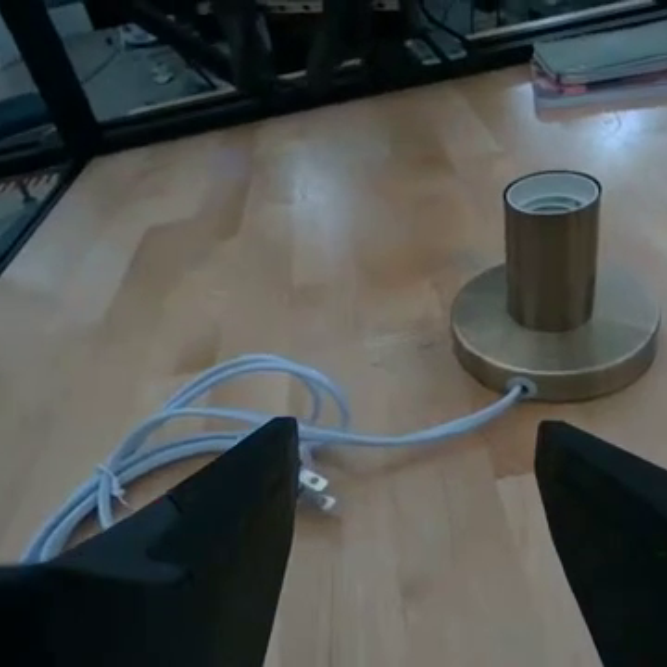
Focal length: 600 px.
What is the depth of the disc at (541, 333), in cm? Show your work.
True size ≈ 9.0 cm
Endpoints: (452, 332), (654, 335)
Size in the image = √((654 − 452)² + (335 − 332)²) = 202 px
Distance = focal length × true size / size in the image = 600 × 9.0 / 202 = 26.7 cm
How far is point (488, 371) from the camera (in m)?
0.275
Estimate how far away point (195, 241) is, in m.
0.466
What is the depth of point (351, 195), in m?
0.478
